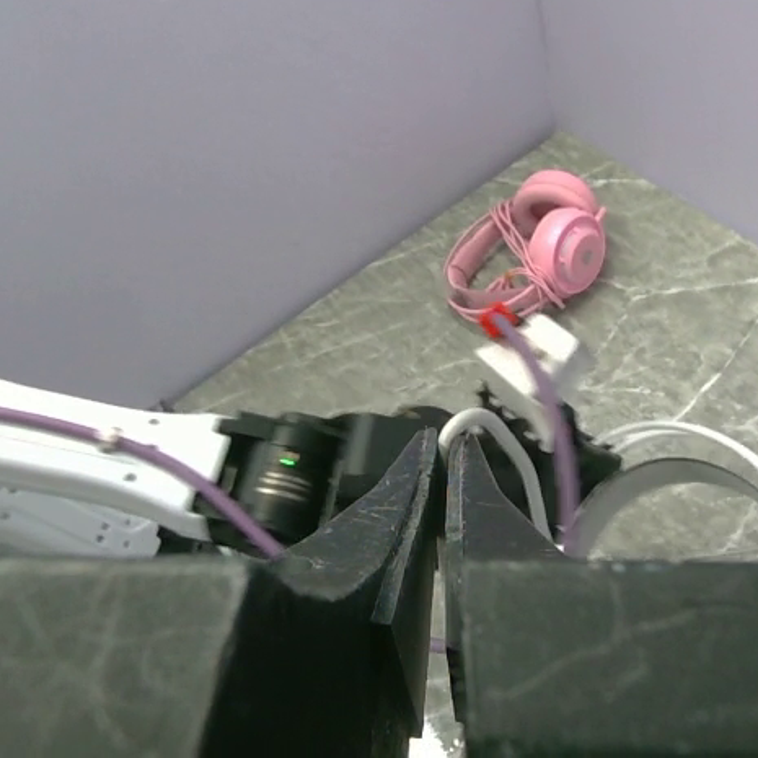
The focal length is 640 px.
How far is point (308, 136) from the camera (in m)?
0.776
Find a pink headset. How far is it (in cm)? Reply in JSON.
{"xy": [548, 224], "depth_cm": 74.4}
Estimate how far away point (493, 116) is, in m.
0.920
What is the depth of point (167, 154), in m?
0.692
